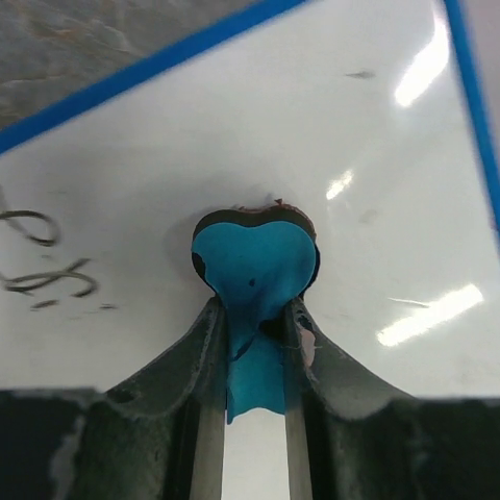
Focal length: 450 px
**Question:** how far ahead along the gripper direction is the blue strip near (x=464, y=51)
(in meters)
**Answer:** Close to 0.046 meters.

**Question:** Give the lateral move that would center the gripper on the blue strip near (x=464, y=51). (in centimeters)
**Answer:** Roughly 6.1 centimeters to the right.

